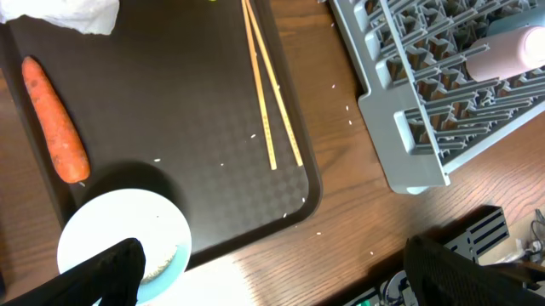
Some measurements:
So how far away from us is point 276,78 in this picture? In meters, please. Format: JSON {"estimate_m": 0.378}
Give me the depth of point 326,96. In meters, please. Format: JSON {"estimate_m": 0.409}
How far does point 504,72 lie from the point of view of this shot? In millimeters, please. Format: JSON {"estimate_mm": 404}
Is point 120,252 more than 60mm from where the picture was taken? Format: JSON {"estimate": true}
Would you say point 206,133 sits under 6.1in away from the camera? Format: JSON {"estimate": false}
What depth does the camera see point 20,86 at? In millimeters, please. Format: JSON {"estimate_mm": 283}
